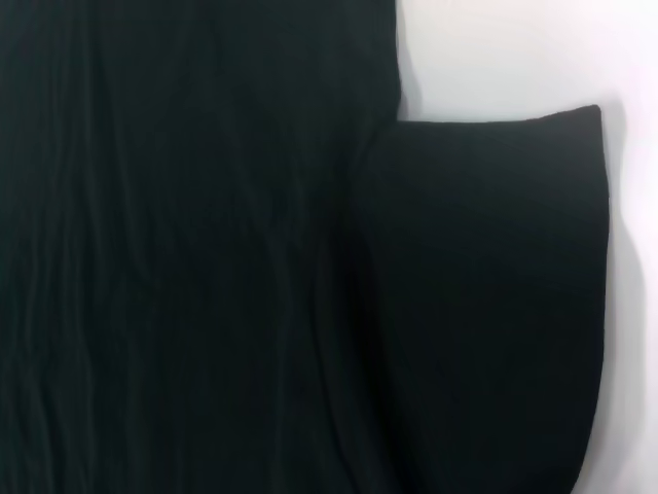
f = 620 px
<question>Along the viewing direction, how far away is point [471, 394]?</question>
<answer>8.3 in</answer>
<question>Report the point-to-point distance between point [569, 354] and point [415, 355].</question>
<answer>2.1 in</answer>
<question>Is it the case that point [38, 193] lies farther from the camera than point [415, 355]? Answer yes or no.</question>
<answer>yes</answer>
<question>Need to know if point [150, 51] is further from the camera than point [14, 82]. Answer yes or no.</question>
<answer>no</answer>
